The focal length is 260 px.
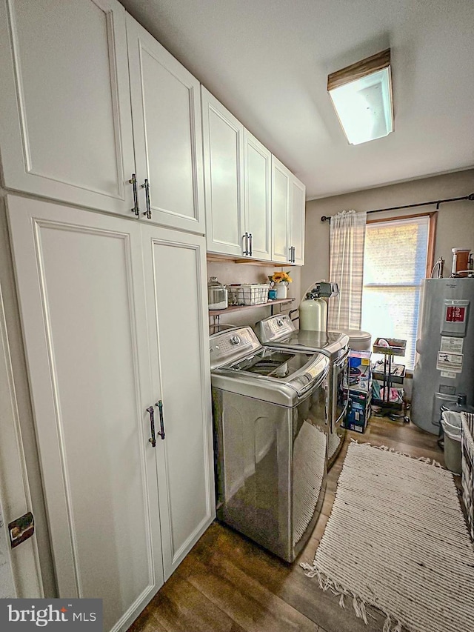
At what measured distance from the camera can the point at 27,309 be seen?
732 mm

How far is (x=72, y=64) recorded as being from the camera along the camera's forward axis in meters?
0.80

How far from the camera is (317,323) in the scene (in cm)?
259

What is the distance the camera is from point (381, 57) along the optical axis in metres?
1.22

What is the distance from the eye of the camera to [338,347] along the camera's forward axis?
2.06 m

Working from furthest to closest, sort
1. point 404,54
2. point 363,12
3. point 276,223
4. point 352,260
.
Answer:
point 352,260 > point 276,223 > point 404,54 > point 363,12

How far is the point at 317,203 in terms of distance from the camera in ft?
11.2

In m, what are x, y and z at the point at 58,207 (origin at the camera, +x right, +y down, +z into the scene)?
(-0.55, -0.33, 0.79)

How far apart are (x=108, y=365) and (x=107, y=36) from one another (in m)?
1.16

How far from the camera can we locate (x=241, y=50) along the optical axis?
3.97ft

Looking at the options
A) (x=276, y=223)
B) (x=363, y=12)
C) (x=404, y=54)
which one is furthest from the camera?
(x=276, y=223)

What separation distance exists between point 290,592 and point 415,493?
1165 mm

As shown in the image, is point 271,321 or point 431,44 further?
point 271,321

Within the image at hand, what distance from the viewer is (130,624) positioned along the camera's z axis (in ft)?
3.71

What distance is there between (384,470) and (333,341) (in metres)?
1.09

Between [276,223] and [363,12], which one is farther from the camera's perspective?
[276,223]

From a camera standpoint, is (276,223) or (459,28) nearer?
(459,28)

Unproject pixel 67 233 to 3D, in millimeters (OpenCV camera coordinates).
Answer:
(-544, -266, 826)

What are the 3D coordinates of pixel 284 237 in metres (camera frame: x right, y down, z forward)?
(0.44, -0.72, 2.34)

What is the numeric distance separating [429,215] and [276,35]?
2.56 meters

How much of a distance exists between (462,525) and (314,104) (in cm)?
274

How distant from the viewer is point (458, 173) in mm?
2639

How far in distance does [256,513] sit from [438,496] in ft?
4.44
